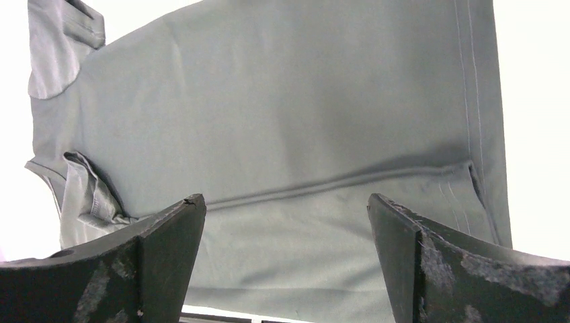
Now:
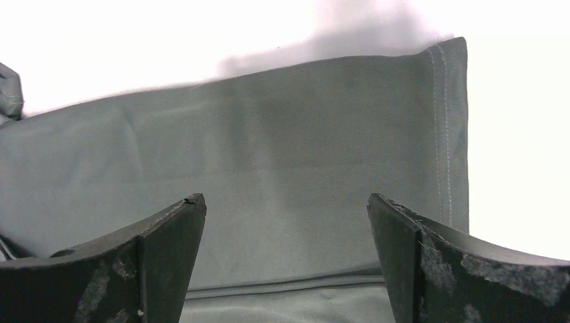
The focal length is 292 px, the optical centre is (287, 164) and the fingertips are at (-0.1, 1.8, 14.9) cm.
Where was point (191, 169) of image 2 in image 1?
[222, 78]
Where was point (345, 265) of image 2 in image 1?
[365, 162]
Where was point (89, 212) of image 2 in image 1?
[145, 130]
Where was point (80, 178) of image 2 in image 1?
[140, 98]
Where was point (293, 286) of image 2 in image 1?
[311, 188]
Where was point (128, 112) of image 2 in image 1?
[174, 27]
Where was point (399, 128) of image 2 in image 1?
out of view
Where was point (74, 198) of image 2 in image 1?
[136, 118]
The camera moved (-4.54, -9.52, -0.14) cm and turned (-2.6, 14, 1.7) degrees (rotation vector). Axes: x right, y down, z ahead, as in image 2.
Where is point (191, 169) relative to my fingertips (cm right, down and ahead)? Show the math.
Match in image 1: (222, 78)
Lens distortion: small
With the camera's turn undone = (222, 78) rotated by (2.6, -14, -1.7) degrees = (136, 58)
Parallax in y = 58 − 169 = -111 px
Pixels from centre = 58 − 164 = -106 px
Depth = (focal length × move down − pixels from centre × move ahead) ÷ parallax = (292 × (-9.52) − (-106) × (-0.14)) ÷ (-111) = (-2779.84 − 14.84) ÷ (-111) = -2794.68 ÷ (-111) = 25.2 cm
Right of the camera = (x − centre x) × depth ÷ focal length = (191 − 287) × 25.2 ÷ 292 = -8.3 cm
Down from the camera = (y − centre y) × depth ÷ focal length = (169 − 164) × 25.2 ÷ 292 = 0.4 cm
From the fingertips = (right, down, depth) − fingertips = (-8.3, 0.4, 25.2) − (-0.1, 1.8, 14.9) = (-8.2, -1.4, 10.3) cm
Between the fingers? no
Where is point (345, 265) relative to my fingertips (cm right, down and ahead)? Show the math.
Match in image 1: (365, 162)
Lens distortion: small
With the camera's turn undone = (365, 162) rotated by (2.6, -14, -1.7) degrees = (292, 148)
Parallax in y = 148 − 265 = -117 px
Pixels from centre = 148 − 164 = -16 px
Depth = (focal length × move down − pixels from centre × move ahead) ÷ parallax = (292 × (-9.52) − (-16) × (-0.14)) ÷ (-117) = (-2779.84 − 2.24) ÷ (-117) = -2782.08 ÷ (-117) = 23.8 cm
Right of the camera = (x − centre x) × depth ÷ focal length = (345 − 287) × 23.8 ÷ 292 = 4.7 cm
Down from the camera = (y − centre y) × depth ÷ focal length = (265 − 164) × 23.8 ÷ 292 = 8.2 cm
From the fingertips = (right, down, depth) − fingertips = (4.7, 8.2, 23.8) − (-0.1, 1.8, 14.9) = (4.8, 6.4, 8.9) cm
Between the fingers? no
